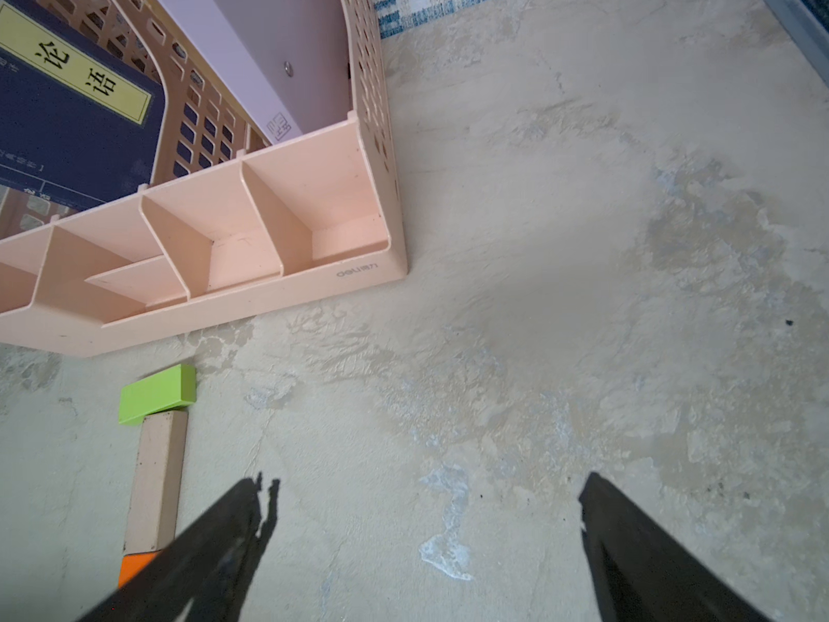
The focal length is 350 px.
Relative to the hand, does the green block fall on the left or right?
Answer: left
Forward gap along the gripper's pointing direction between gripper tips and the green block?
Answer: about 161 mm
